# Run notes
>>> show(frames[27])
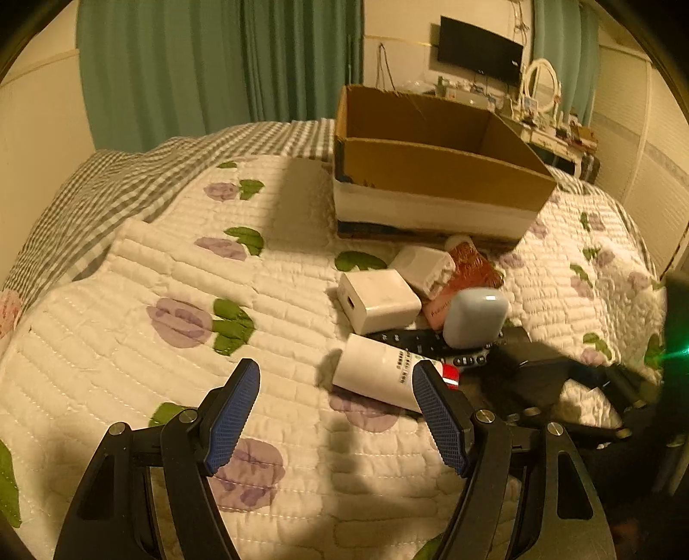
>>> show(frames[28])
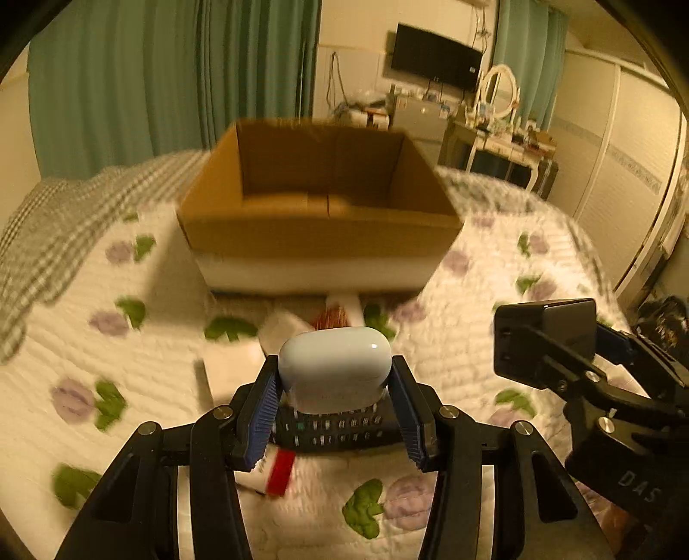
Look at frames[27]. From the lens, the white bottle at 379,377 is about fifteen centimetres away.
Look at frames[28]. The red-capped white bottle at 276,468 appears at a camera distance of fourteen centimetres.
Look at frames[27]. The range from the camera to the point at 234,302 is eighteen centimetres.
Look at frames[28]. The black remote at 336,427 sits eighteen centimetres from the camera.
